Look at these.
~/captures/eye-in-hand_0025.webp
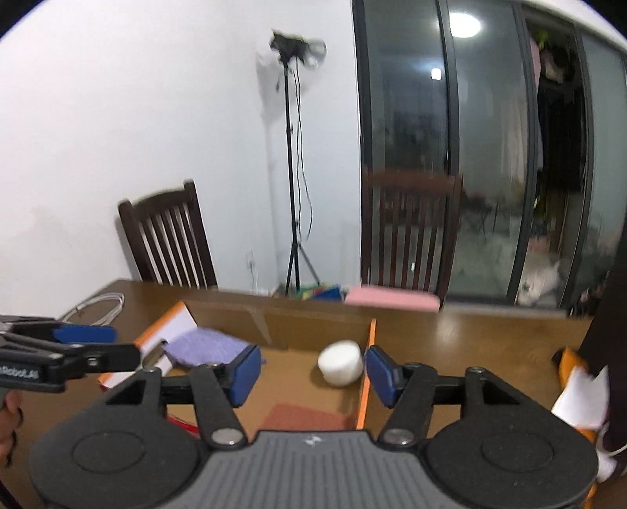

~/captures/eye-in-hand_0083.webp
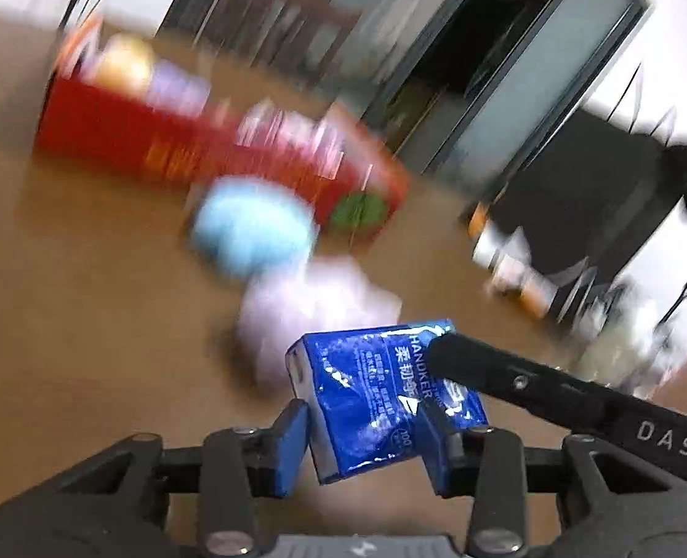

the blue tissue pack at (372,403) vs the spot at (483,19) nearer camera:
blue tissue pack at (372,403)
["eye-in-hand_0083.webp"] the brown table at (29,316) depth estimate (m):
0.18
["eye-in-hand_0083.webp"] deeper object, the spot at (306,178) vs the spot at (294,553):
spot at (306,178)
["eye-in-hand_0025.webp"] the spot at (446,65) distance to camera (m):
1.30
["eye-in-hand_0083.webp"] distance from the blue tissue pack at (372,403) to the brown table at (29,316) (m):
0.17
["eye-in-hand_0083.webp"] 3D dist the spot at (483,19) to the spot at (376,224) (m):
2.40
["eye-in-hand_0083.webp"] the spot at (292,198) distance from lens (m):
0.39
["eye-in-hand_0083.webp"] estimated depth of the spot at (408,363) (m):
0.19
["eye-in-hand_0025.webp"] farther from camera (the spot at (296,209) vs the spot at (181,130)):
spot at (296,209)
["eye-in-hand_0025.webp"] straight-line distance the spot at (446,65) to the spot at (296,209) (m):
1.41
